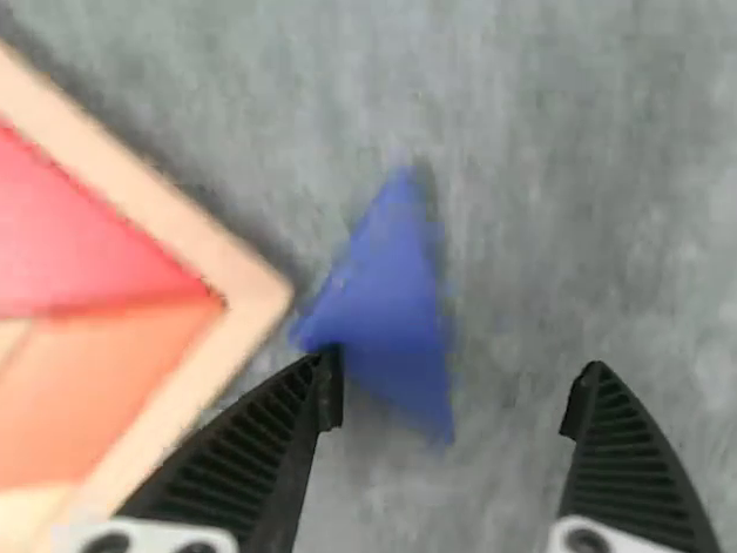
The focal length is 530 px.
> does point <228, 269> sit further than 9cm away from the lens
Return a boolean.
true
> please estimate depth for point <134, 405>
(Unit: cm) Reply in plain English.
It's roughly 11.9cm from the lens.
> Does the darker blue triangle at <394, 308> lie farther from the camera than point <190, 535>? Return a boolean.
true
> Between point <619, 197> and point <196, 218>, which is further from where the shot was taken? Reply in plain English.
The more distant is point <619, 197>.
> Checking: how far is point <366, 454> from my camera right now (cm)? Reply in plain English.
Point <366, 454> sits about 14.0cm away.
